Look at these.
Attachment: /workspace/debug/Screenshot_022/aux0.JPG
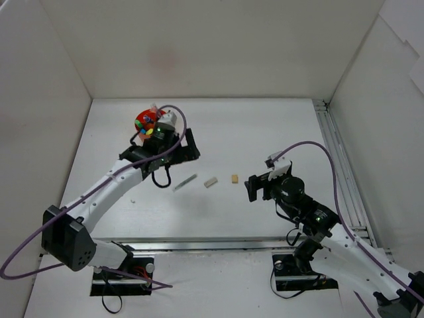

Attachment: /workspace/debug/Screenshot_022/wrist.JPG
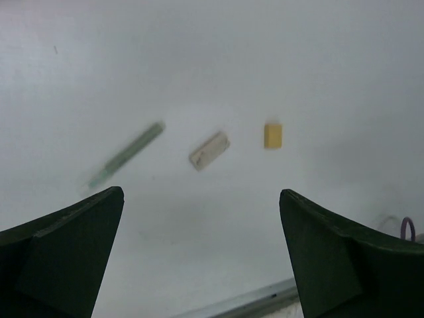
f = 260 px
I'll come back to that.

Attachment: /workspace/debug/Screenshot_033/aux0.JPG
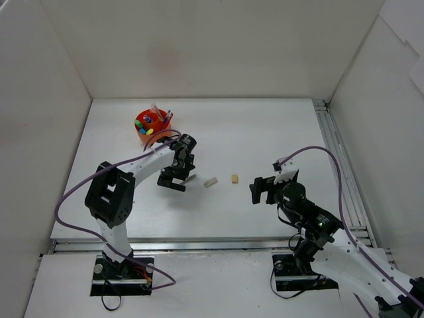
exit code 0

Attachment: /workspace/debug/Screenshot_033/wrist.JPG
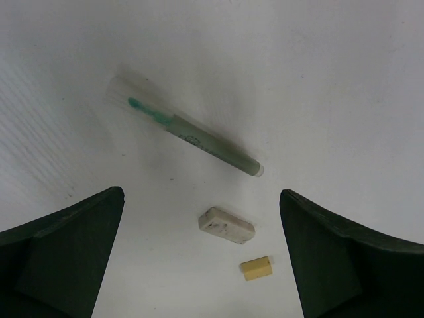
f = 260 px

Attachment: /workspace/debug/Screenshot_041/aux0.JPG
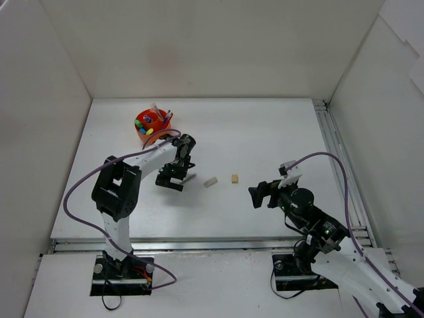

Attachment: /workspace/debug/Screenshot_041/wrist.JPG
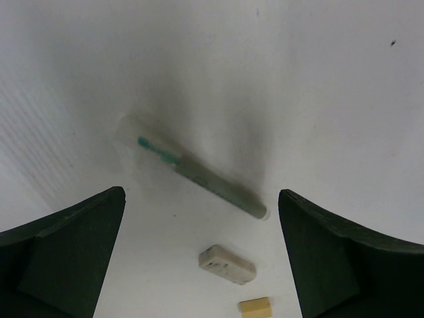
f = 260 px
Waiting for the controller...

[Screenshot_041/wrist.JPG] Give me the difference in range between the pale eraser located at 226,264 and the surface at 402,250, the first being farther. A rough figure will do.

0.15 metres

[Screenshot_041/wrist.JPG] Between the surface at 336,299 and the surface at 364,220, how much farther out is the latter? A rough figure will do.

0.13 metres

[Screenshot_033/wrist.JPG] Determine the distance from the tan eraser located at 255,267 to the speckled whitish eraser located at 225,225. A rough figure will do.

0.10 metres

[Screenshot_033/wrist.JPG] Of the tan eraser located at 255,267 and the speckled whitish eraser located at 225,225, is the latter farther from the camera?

no

